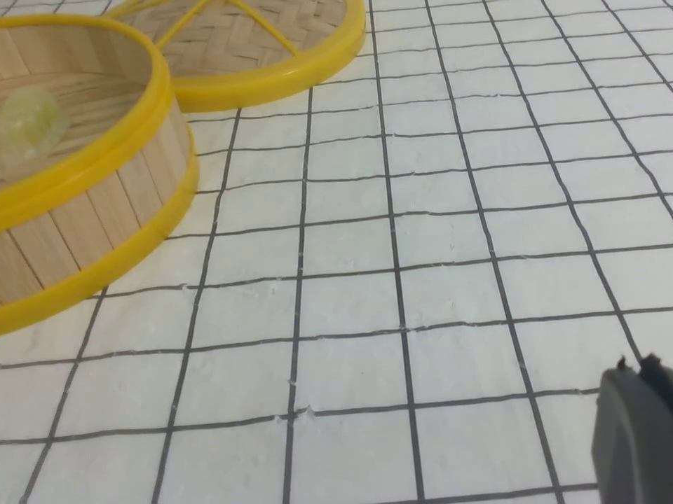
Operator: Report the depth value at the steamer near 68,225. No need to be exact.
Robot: 30 cm
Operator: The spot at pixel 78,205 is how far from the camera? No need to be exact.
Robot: 29 cm
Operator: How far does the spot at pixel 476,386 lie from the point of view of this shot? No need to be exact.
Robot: 25 cm
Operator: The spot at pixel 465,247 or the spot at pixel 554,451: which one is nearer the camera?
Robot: The spot at pixel 554,451
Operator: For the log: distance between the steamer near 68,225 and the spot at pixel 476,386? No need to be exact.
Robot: 19 cm
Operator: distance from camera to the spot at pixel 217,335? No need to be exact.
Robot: 29 cm
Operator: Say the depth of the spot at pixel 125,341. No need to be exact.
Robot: 30 cm
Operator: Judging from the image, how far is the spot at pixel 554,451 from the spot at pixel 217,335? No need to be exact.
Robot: 15 cm
